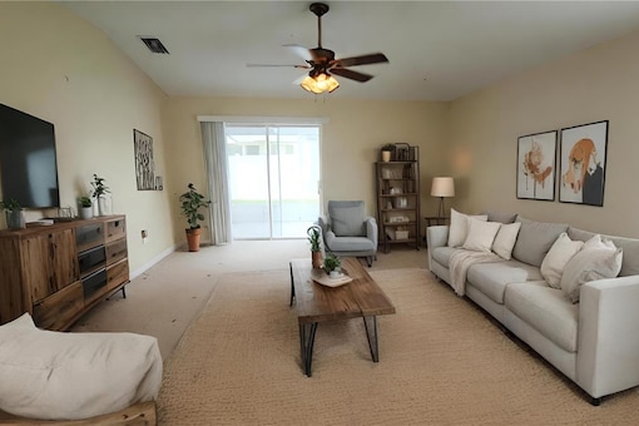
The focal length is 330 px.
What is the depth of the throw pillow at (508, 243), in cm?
332.6
